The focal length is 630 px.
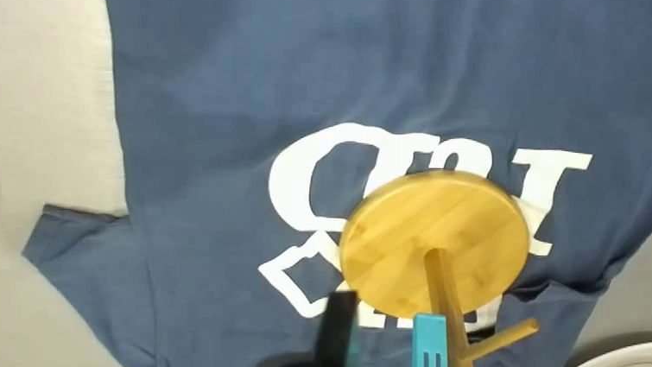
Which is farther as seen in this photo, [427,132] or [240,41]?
[427,132]

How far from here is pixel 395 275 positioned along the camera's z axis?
54.5 centimetres

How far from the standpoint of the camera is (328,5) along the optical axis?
42.0 cm

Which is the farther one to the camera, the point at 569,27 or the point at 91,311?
the point at 91,311

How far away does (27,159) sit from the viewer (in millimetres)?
495

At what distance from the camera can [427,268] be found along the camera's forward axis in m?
0.519

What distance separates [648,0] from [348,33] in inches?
7.83

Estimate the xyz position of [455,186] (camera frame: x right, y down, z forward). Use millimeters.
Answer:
(101, 2, 488)

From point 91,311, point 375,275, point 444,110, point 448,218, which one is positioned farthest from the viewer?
point 91,311

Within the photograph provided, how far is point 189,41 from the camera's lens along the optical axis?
1.433 feet

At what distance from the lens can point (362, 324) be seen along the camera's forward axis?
0.595 meters

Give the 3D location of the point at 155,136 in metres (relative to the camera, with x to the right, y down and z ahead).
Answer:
(-0.121, -0.033, 0.480)

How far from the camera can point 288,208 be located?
0.517 metres

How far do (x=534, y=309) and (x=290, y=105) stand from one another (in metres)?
0.298

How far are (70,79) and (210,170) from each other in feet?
0.361

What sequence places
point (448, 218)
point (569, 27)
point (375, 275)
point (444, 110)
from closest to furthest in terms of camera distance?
point (569, 27), point (444, 110), point (448, 218), point (375, 275)

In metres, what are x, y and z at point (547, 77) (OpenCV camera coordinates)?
(0.158, -0.076, 0.442)

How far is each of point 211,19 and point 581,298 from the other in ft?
1.258

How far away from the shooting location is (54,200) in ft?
1.701

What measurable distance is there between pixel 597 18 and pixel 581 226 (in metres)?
0.184

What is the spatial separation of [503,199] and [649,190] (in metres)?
0.123

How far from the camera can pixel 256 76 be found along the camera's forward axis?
0.452 meters
